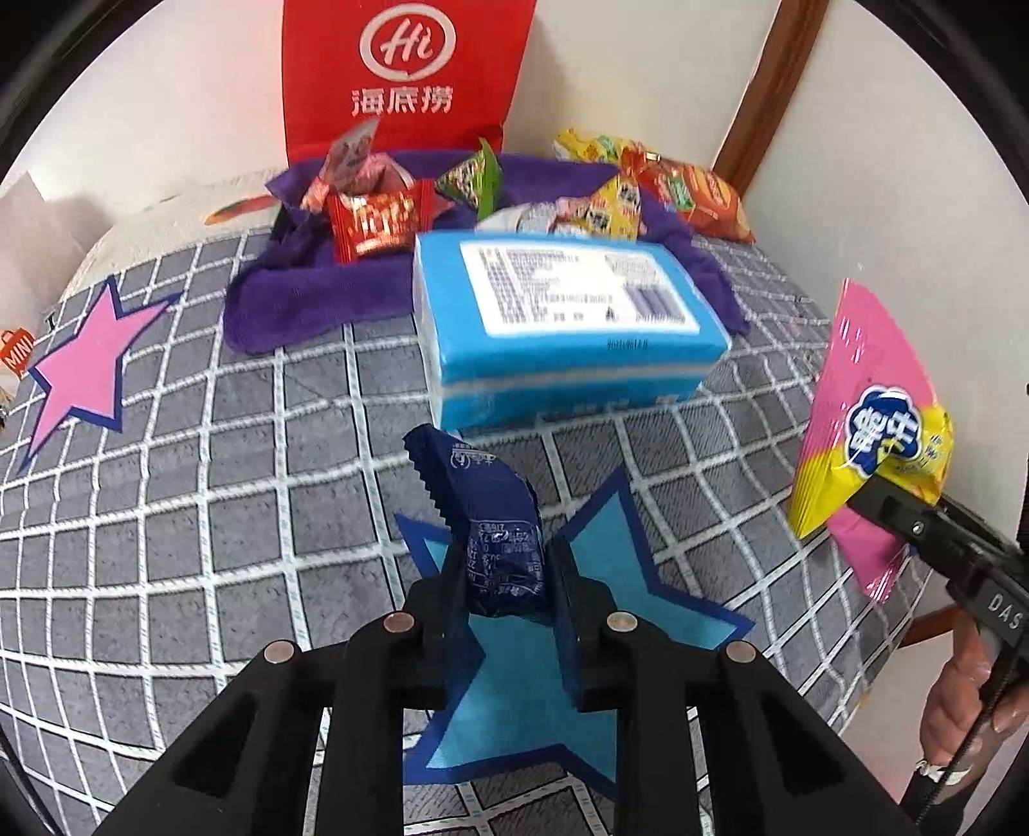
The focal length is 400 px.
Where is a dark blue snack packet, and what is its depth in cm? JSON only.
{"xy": [487, 506], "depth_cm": 10.0}
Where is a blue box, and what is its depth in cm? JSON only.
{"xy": [530, 326], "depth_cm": 15.5}
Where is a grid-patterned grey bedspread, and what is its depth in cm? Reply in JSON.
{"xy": [241, 529], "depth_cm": 14.2}
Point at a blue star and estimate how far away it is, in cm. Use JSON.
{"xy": [512, 715], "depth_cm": 12.6}
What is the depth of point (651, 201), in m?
0.316
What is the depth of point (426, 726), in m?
0.117
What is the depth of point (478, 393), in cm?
16.5
